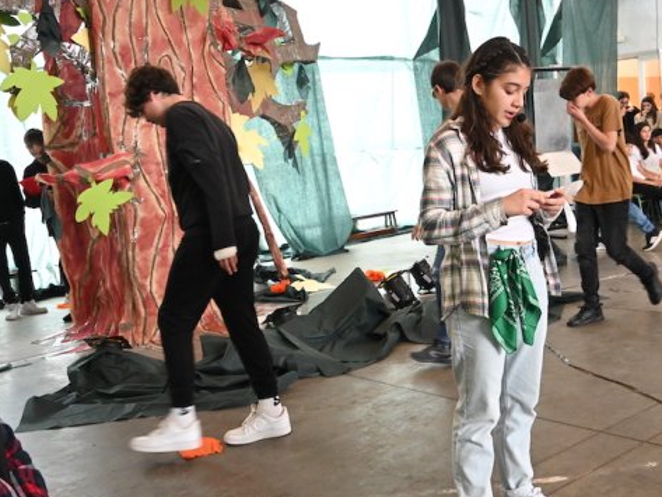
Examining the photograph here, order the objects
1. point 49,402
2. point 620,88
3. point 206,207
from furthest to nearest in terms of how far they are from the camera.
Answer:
point 620,88
point 49,402
point 206,207

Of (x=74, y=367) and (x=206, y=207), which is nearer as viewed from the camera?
(x=206, y=207)

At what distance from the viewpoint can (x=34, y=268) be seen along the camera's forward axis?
35.0 ft

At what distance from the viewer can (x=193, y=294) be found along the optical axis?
157 inches

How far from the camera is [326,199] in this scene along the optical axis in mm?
12053

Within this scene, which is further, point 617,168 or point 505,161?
point 617,168

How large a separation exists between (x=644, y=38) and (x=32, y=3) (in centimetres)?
1128

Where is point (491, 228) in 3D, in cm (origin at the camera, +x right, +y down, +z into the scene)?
(49, -6, 266)

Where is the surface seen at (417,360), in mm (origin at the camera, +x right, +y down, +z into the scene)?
(555, 715, 5544)

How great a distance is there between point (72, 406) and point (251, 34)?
3.55m

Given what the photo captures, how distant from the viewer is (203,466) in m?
4.06

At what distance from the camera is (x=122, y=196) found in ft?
22.0

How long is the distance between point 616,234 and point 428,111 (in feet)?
24.4

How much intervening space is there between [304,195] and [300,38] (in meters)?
4.22

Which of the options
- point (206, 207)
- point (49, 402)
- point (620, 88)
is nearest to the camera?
point (206, 207)

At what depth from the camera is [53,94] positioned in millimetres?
6973

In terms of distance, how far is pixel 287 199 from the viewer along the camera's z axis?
11815mm

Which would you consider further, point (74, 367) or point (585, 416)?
point (74, 367)

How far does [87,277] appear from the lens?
25.7ft

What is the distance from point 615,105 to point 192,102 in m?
3.15

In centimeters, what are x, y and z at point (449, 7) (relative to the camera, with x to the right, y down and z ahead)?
(147, -295, 1081)

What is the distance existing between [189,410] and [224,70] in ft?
12.3

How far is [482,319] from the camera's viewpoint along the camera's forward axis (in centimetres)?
275
